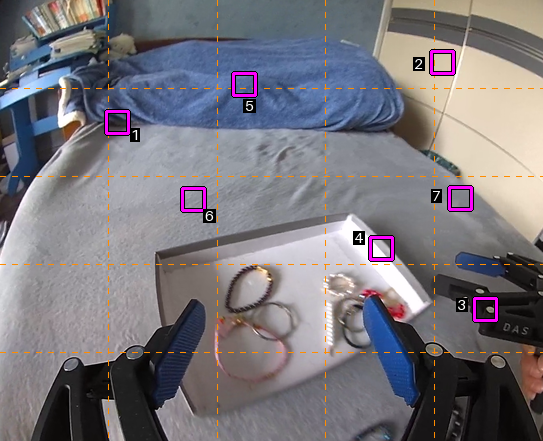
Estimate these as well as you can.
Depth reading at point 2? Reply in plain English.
It's about 104.2 centimetres away.
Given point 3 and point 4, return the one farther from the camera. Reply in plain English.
I think point 4.
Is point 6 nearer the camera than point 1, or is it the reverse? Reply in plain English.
I'd say point 6.
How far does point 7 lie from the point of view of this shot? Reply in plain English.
It's 58.3 centimetres away.
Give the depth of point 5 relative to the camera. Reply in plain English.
The depth is 79.8 centimetres.
